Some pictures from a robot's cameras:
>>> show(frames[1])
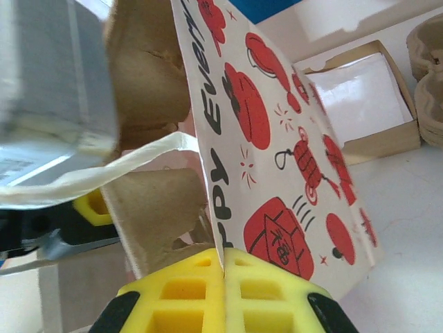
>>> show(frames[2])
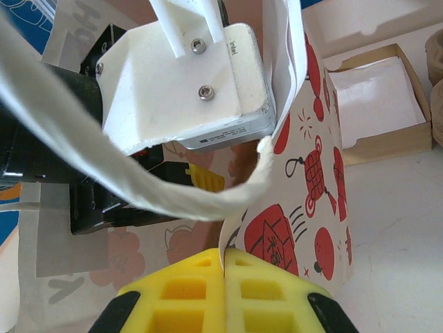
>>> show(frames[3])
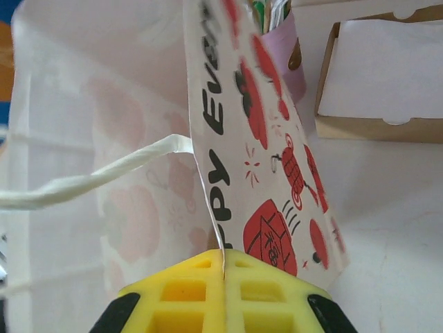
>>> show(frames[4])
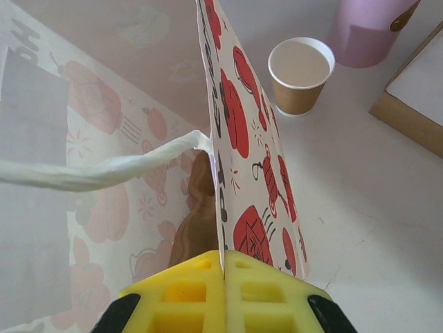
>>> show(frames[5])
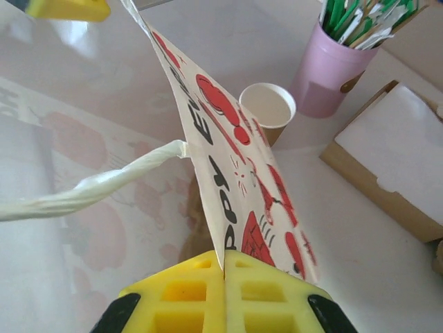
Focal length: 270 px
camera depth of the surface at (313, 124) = 51.6 centimeters
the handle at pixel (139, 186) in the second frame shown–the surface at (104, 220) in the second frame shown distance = 8.1 centimeters
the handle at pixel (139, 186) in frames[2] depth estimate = 6.4 centimeters
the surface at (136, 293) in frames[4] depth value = 6.4 centimeters
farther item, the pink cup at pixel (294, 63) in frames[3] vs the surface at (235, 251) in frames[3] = the pink cup at pixel (294, 63) in frames[3]
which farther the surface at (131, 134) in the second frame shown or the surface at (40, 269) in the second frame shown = the surface at (40, 269) in the second frame shown
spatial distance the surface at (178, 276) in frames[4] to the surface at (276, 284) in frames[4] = 2.6 centimeters
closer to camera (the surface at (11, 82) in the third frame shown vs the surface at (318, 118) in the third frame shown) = the surface at (318, 118) in the third frame shown
